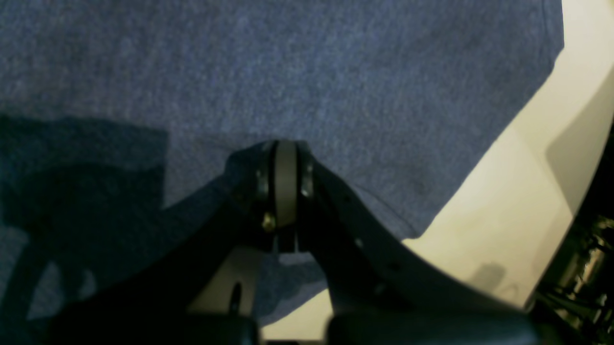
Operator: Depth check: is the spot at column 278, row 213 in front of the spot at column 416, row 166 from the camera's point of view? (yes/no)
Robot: yes
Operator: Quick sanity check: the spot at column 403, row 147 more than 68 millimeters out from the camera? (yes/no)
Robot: yes
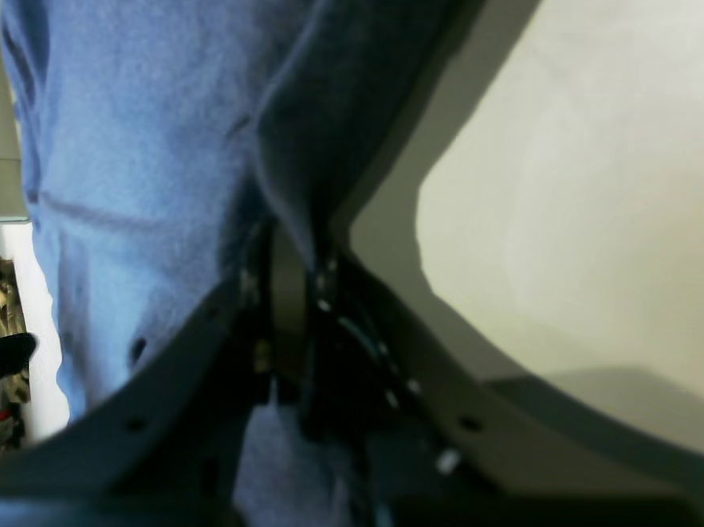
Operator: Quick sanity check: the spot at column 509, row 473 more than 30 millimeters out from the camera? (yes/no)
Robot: yes
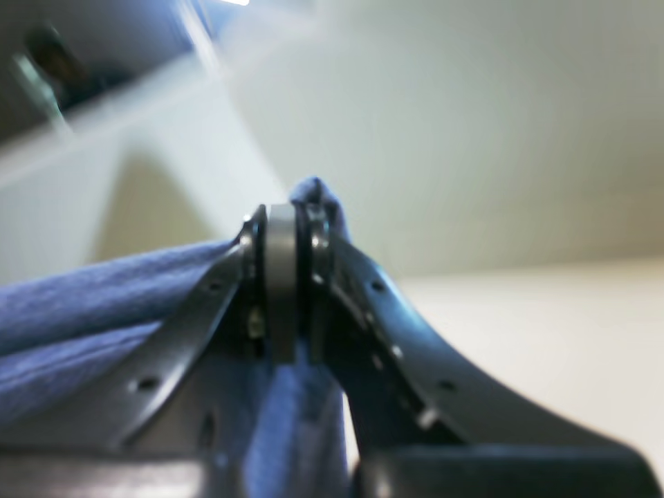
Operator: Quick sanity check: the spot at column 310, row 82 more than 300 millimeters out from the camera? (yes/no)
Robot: yes
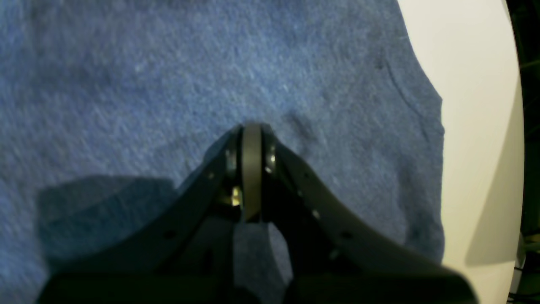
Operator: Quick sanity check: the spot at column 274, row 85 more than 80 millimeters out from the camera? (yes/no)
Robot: yes
